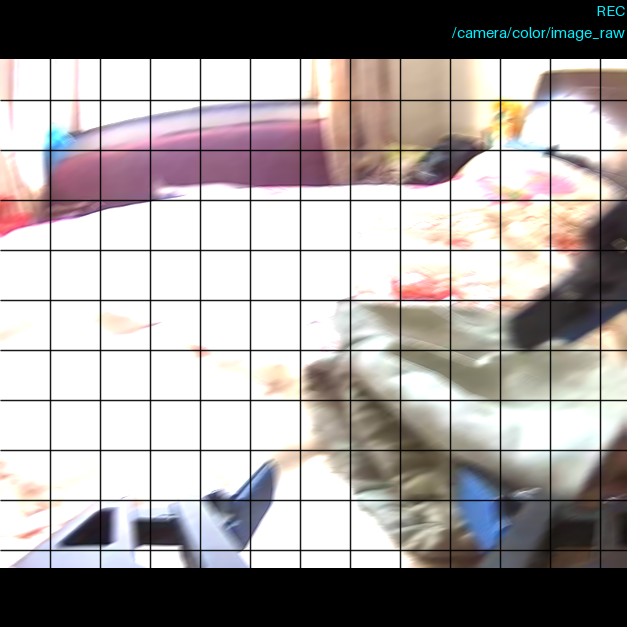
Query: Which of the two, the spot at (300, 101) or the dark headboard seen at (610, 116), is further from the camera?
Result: the spot at (300, 101)
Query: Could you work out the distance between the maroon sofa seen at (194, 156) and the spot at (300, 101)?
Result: around 26.9 inches
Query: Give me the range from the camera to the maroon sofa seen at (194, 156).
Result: around 78.9 inches
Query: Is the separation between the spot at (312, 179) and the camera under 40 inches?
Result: nope
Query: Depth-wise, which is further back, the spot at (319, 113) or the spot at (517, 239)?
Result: the spot at (319, 113)
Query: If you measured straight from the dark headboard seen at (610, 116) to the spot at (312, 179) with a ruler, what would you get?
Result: around 58.9 inches
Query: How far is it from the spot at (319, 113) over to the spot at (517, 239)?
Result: around 69.4 inches
